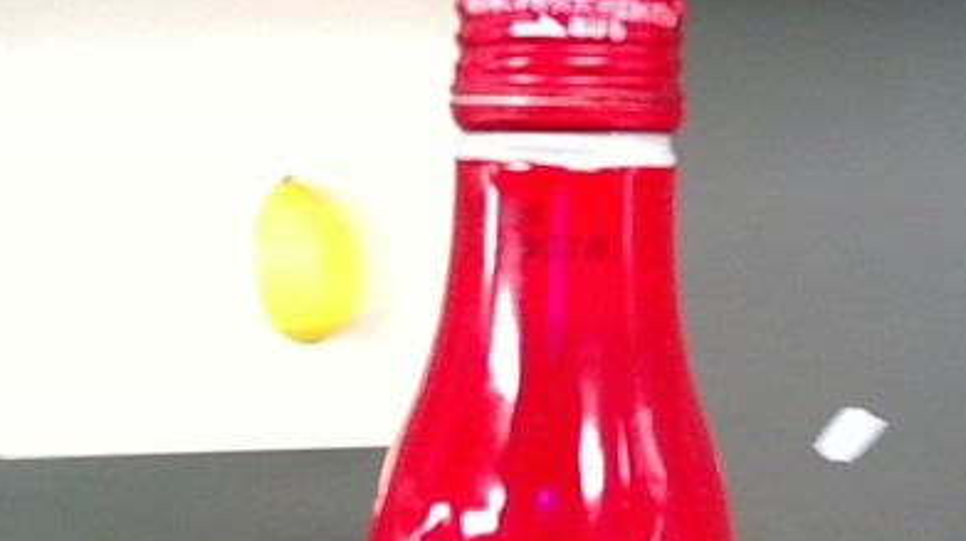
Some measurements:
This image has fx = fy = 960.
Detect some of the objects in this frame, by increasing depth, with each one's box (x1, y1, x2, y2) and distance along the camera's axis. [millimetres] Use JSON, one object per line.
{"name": "yellow lemon", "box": [254, 178, 363, 343], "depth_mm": 460}
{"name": "small white paper piece", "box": [813, 408, 887, 464], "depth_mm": 495}

